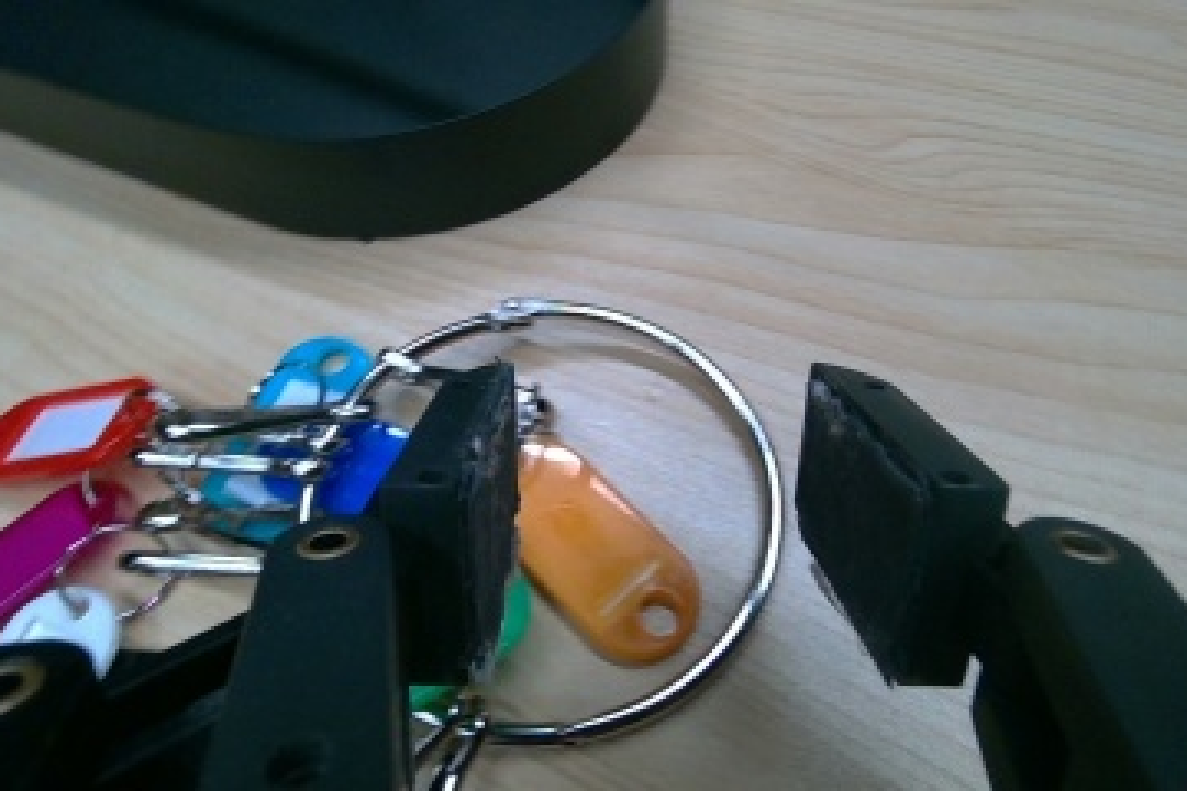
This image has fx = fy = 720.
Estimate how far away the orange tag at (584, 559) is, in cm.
13.0
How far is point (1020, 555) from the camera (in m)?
0.067
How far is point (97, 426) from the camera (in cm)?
13.9
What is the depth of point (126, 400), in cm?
14.1
